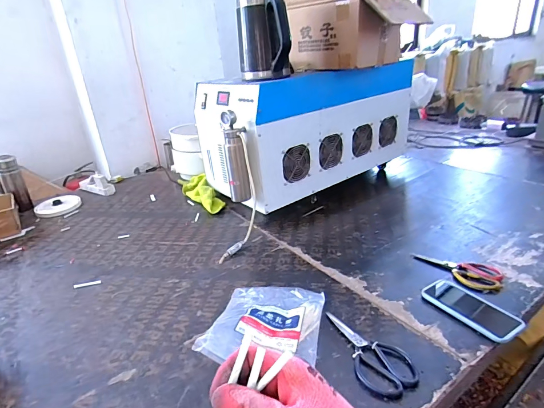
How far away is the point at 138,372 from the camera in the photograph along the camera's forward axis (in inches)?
23.77

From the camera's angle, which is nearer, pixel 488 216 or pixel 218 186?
pixel 488 216

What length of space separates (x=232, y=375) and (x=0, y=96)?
1.949 metres

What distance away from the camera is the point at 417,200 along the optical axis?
3.928 ft

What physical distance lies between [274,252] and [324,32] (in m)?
0.673

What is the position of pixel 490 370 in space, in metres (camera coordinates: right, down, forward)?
(0.735, 0.560, 1.158)

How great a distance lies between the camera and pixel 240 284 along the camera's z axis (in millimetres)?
814

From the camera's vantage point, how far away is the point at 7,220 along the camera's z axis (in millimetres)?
1100

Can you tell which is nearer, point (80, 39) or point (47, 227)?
point (47, 227)

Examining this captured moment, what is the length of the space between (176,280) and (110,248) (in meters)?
0.303

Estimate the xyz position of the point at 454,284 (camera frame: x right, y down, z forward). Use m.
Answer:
(0.389, 0.171, 0.733)

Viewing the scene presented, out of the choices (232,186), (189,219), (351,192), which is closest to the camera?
(232,186)

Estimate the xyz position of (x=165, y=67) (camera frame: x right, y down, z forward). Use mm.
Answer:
(-506, -649, 1605)

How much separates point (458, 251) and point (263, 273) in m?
0.510

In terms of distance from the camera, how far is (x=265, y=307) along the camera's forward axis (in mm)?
705

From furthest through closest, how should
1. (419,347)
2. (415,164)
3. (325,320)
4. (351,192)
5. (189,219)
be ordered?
(415,164) → (351,192) → (189,219) → (325,320) → (419,347)

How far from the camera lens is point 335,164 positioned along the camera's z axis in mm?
1178

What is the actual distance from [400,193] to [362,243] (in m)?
0.415

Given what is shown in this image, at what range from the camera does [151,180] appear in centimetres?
150.0

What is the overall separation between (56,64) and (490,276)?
1992mm

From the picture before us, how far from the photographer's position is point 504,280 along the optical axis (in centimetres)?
75.5

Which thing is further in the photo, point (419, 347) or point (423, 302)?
point (423, 302)

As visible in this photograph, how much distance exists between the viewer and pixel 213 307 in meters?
0.747
